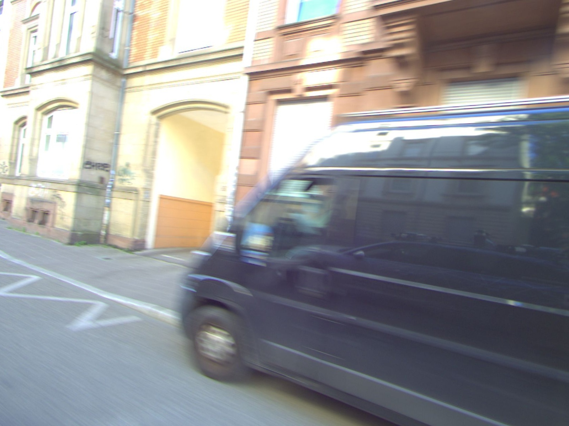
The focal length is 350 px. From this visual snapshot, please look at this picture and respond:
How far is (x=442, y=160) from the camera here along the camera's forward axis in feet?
7.44

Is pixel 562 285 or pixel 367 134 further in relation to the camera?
pixel 367 134

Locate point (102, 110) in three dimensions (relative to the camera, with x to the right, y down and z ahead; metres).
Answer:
(-5.27, -2.86, 10.25)

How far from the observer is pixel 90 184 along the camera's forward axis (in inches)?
396

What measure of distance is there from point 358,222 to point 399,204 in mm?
322

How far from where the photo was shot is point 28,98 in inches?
550

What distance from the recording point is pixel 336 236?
2.59m

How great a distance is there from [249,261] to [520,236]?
200 centimetres

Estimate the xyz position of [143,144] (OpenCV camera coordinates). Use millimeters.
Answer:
(-4012, -1887, 10055)

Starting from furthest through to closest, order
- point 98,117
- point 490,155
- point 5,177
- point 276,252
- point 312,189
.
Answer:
point 5,177 > point 98,117 > point 312,189 > point 276,252 > point 490,155

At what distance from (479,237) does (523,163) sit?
0.46 metres

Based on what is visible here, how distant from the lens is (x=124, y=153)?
1049cm

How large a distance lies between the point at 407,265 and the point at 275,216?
1.12 metres

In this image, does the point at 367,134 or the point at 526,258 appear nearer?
the point at 526,258

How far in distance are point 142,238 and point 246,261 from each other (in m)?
7.91

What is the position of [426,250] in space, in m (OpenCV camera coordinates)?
(0.92, 0.23, 2.27)

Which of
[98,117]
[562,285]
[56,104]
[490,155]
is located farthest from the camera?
[56,104]

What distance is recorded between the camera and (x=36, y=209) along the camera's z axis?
10726mm

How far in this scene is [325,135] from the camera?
2720 mm

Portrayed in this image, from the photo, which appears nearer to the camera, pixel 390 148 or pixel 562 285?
pixel 562 285

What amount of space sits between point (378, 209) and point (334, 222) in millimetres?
335

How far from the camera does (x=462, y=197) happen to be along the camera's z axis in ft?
7.14

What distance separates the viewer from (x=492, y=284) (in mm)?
2064
